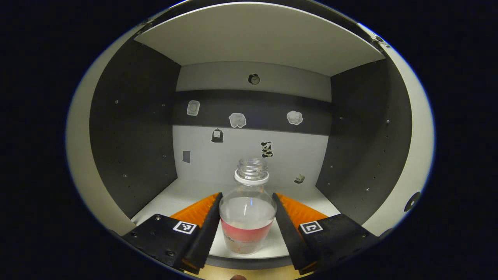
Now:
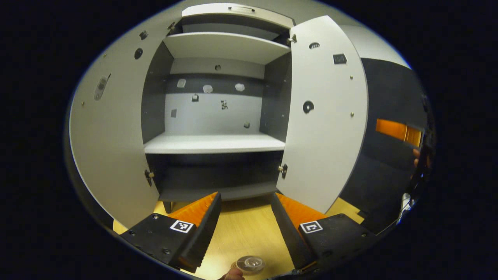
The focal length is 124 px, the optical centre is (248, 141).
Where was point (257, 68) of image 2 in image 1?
[320, 82]
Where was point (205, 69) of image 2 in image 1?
[232, 83]
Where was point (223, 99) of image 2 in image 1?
[266, 140]
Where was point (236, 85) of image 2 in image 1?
[289, 115]
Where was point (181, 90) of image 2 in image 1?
[195, 120]
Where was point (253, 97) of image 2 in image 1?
[315, 136]
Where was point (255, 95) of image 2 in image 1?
[318, 133]
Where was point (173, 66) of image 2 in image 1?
[180, 79]
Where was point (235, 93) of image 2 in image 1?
[286, 128]
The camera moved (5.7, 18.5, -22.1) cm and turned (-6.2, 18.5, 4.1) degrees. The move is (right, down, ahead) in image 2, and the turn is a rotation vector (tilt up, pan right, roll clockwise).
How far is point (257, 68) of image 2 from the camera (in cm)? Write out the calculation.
Same point in image 1: (320, 82)
Lens distortion: too large to triangulate
Estimated depth ≈ 54.0 cm
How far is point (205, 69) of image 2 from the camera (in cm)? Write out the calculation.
Same point in image 1: (232, 83)
Lens distortion: too large to triangulate
Estimated depth ≈ 47.0 cm
